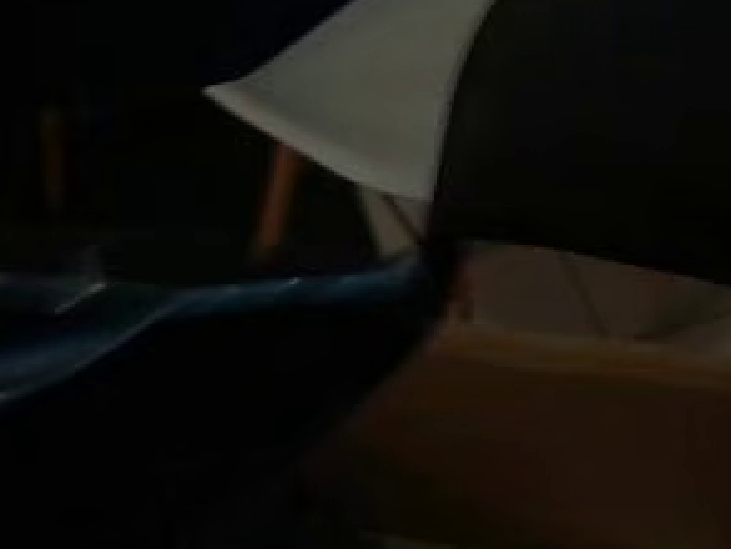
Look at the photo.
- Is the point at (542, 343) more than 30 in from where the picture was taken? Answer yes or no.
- no
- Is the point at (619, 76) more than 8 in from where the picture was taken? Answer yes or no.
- yes
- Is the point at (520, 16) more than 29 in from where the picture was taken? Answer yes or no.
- no
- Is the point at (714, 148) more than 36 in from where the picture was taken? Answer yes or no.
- no
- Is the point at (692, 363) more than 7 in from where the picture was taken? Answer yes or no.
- yes
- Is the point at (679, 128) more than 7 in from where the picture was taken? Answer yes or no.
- yes
